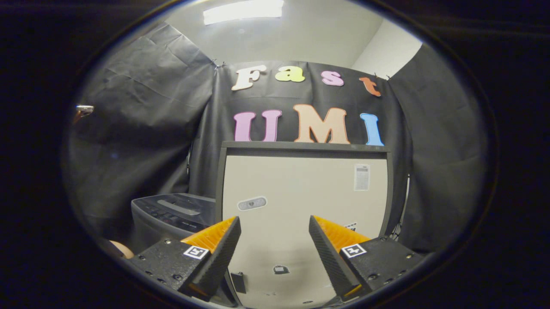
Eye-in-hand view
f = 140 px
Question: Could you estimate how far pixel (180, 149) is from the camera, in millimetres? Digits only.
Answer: 663

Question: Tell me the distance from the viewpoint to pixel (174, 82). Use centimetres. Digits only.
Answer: 54.2

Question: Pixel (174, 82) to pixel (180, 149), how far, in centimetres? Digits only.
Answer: 49.7

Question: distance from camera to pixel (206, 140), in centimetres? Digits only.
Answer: 76.7

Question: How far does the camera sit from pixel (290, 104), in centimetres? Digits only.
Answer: 78.3

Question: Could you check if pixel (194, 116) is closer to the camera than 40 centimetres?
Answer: no

